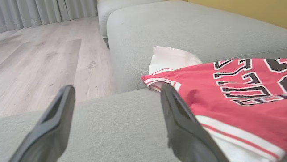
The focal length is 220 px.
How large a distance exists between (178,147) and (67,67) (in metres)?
1.594

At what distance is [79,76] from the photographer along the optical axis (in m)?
1.416

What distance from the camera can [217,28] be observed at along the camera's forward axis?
748 millimetres

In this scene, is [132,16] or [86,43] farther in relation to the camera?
[86,43]

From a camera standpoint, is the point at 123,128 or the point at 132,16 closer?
the point at 123,128

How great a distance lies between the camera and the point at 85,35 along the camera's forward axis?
234.7 centimetres

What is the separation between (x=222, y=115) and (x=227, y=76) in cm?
14.0

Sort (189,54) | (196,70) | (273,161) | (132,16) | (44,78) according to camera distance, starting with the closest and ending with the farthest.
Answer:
(273,161) < (196,70) < (189,54) < (132,16) < (44,78)

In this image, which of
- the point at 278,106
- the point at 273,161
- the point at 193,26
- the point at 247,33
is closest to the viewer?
the point at 273,161

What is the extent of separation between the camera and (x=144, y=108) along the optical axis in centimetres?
35.2

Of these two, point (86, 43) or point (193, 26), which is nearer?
point (193, 26)

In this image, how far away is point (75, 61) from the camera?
1.656m

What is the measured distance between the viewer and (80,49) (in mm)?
1918

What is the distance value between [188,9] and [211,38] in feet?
1.710

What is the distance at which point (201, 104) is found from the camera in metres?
0.281

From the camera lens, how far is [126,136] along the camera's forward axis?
0.292m

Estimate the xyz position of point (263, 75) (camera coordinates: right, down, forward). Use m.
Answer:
(0.178, -0.009, 0.346)

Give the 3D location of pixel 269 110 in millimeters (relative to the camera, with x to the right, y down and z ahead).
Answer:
(133, 31, 249)

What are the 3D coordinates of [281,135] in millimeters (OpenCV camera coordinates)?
(136, 54, 233)

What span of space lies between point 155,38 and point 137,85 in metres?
0.214

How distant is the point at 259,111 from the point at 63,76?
135.4 centimetres

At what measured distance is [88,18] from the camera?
3296mm

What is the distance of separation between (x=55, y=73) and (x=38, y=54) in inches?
23.82
